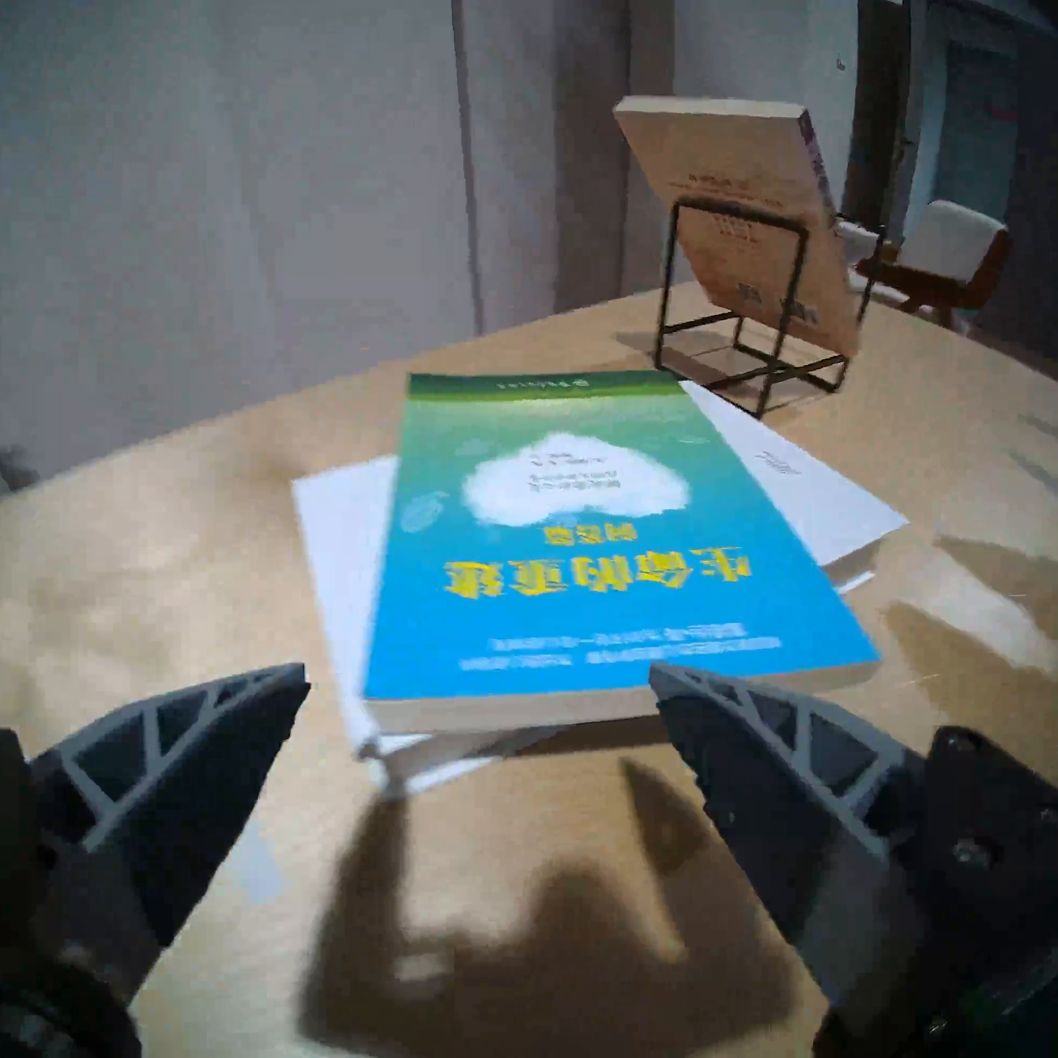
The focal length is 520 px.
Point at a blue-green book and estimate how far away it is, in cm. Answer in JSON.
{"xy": [579, 534], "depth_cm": 21.2}
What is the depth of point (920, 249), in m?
1.861
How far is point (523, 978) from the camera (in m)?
0.142
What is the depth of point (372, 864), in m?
0.172
